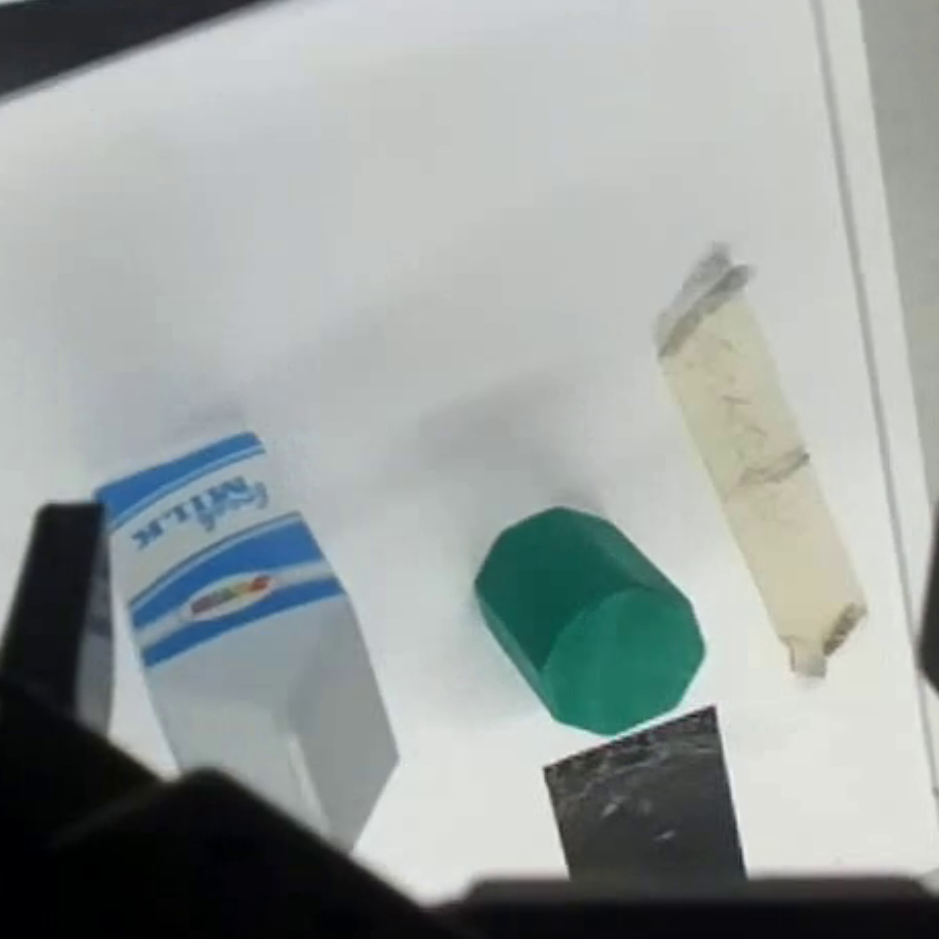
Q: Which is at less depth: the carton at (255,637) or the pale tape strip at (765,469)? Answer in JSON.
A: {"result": "carton"}
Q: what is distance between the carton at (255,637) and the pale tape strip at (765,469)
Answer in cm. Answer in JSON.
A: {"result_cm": 17.1}
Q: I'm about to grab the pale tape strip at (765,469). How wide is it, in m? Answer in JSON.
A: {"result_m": 0.026}
